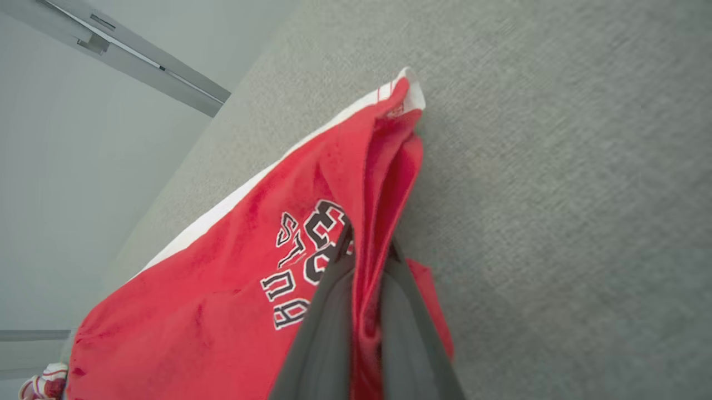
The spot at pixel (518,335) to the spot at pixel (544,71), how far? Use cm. 10.5
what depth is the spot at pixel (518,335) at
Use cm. 9.5
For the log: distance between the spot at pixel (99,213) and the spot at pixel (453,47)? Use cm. 79.9
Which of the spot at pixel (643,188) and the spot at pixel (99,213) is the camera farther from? spot at pixel (99,213)
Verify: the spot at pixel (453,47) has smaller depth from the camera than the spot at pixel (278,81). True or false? true
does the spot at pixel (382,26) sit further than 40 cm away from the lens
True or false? false
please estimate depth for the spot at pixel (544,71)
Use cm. 11.3
